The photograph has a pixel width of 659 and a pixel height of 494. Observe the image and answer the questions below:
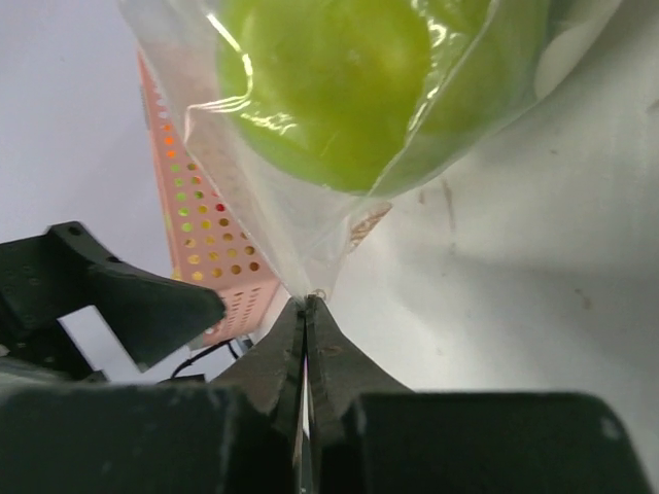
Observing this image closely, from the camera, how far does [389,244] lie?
0.20m

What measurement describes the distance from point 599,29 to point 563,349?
0.08 meters

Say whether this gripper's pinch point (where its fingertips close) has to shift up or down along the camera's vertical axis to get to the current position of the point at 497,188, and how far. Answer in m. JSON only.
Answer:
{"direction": "up", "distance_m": 0.035}

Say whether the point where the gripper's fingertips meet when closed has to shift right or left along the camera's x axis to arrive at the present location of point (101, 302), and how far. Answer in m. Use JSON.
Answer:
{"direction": "left", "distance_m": 0.119}

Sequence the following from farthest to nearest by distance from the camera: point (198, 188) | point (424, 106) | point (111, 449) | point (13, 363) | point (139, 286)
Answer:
point (198, 188) → point (139, 286) → point (13, 363) → point (424, 106) → point (111, 449)

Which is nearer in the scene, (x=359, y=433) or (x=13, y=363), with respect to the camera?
(x=359, y=433)

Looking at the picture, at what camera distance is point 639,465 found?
3.0cm

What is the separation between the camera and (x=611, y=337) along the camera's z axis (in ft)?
0.36

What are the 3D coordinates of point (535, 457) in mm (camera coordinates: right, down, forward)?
(14, 14, 30)

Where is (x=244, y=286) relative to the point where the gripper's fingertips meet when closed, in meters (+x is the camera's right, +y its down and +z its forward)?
(-0.062, 0.015, 0.216)

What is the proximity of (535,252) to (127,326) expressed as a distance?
20.8 cm

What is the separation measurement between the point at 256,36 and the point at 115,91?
0.72 m

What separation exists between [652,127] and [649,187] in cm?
1.2

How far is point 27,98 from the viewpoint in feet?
2.16

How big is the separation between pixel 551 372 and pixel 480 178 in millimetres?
61

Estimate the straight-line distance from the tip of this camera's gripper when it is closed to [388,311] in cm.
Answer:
7.2

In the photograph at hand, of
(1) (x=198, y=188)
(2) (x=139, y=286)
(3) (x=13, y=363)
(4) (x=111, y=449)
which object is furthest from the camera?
(1) (x=198, y=188)

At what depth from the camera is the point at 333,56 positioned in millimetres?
92

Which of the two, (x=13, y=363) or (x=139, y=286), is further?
(x=139, y=286)

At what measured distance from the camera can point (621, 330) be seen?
0.11m

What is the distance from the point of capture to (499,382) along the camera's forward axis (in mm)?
148

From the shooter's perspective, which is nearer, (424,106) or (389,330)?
(424,106)

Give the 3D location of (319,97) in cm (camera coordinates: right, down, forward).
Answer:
(-0.2, -3.3, 9.7)

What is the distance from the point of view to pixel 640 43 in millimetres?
92

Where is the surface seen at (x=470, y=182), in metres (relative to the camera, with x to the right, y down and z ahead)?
(0.045, -0.021, 0.146)

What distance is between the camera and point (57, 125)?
68.1 cm

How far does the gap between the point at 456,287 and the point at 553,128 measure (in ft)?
0.21
